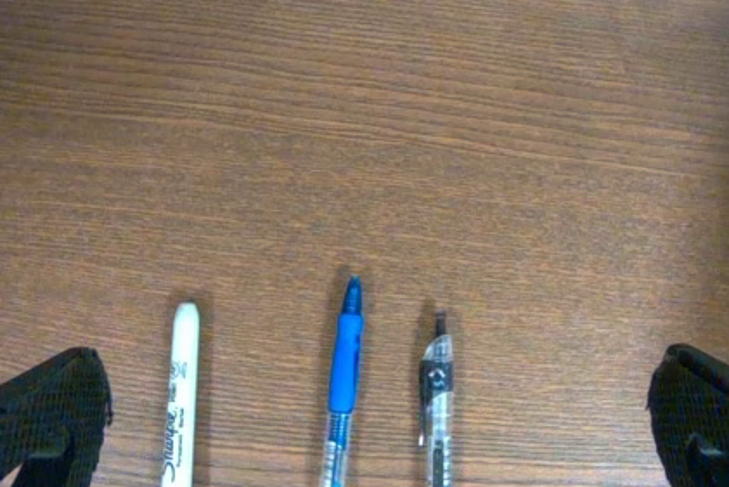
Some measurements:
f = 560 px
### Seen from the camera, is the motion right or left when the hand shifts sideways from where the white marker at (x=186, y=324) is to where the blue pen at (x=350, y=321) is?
right

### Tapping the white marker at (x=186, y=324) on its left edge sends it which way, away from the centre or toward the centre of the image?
toward the centre

